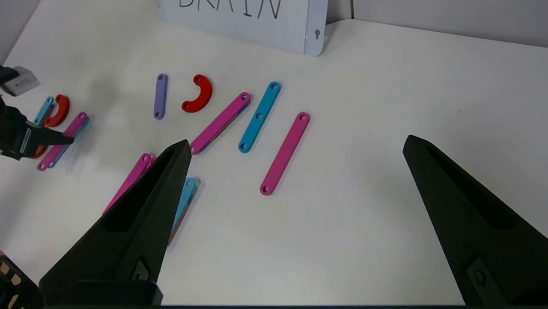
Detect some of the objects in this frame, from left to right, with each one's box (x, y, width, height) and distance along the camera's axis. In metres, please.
blue plastic strip: [33, 97, 22, 30]; 0.589 m
magenta plastic strip: [37, 112, 51, 59]; 0.533 m
red curved plastic piece: [45, 94, 25, 33]; 0.575 m
magenta plastic strip: [103, 153, 49, 61]; 0.461 m
blue plastic strip: [154, 73, 14, 47]; 0.493 m
white sign board: [157, 0, 171, 56]; 0.408 m
blue plastic strip: [172, 178, 25, 55]; 0.420 m
red curved plastic piece: [182, 74, 30, 39]; 0.466 m
magenta plastic strip: [190, 92, 61, 63]; 0.432 m
blue plastic strip: [238, 81, 43, 72]; 0.414 m
magenta plastic strip: [260, 112, 50, 84]; 0.395 m

